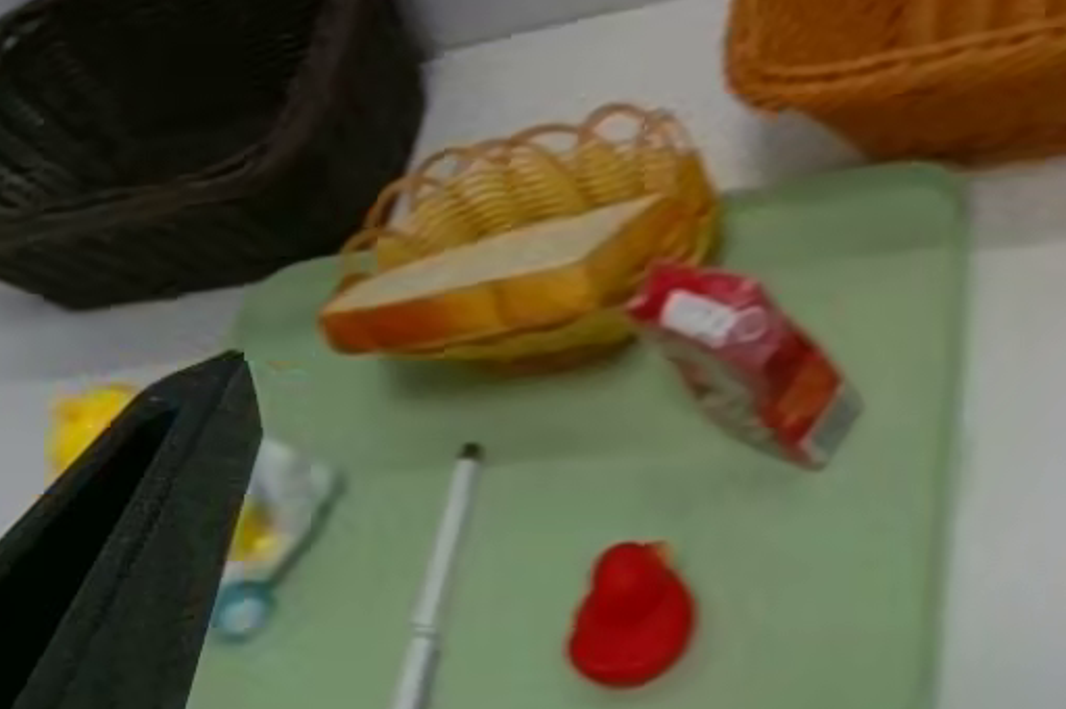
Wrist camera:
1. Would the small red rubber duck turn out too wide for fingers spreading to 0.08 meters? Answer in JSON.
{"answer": false}
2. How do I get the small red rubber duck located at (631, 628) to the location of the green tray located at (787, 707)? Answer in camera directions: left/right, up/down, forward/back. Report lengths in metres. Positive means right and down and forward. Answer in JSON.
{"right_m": 0.052, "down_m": 0.025, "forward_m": -0.012}
